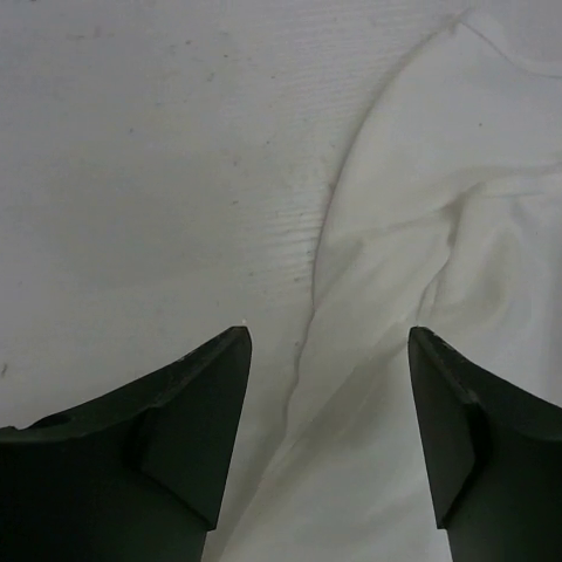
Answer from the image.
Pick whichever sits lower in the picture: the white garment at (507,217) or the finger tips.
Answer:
The finger tips
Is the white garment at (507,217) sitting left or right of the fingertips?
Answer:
Right
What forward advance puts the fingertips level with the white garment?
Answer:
Approximately 7.6 cm
